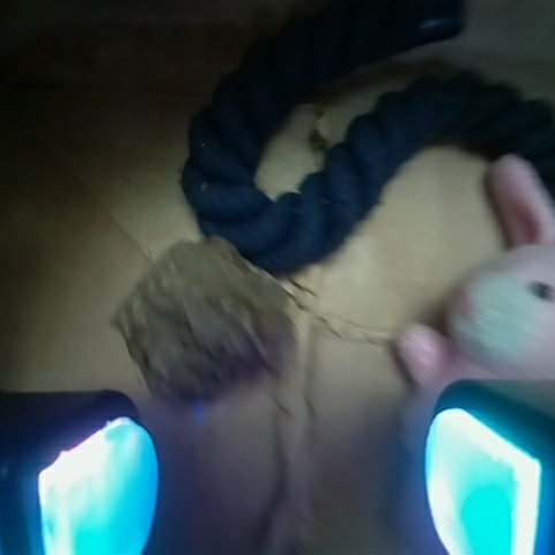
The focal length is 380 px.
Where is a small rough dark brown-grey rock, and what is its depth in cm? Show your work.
Location: (204, 324)
Opposite edges: (170, 249), (239, 382)
Size in the image = √((239 − 170)² + (382 − 249)²) = 150 px
Actual size ≈ 3.0 cm
Depth = focal length × actual size / size in the image = 380 × 3.0 / 150 = 7.6 cm
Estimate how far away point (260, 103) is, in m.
0.089
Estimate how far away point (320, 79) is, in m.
0.089
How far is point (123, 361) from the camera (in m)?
0.093
